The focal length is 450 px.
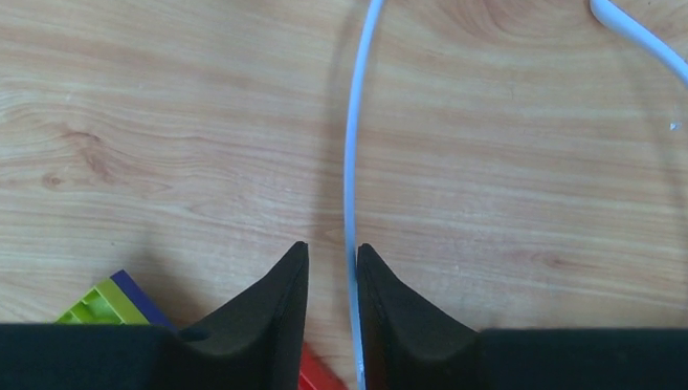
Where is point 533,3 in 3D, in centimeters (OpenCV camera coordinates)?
(6.9, -7.0, 16.5)

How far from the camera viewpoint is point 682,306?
0.185 m

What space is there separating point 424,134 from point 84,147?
0.133 metres

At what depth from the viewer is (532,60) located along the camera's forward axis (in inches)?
6.65

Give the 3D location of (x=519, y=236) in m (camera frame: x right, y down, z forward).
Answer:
(0.070, 0.016, 0.181)

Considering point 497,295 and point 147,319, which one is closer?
point 147,319

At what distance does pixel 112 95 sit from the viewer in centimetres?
17.2

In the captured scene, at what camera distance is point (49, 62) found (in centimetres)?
17.0

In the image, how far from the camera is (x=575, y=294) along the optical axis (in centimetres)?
18.4

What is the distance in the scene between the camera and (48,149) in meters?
0.175

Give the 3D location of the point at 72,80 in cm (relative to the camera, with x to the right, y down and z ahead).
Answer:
(-10.5, -4.4, 17.1)

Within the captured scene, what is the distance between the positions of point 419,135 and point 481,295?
0.228ft

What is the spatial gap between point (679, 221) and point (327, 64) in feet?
0.493

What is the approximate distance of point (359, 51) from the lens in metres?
0.169

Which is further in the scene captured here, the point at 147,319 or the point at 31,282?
the point at 31,282

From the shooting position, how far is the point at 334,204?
179 mm

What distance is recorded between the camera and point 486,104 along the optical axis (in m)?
0.172

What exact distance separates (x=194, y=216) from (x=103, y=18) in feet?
0.270

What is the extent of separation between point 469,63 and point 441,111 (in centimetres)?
2.0

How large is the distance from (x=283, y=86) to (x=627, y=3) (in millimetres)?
129
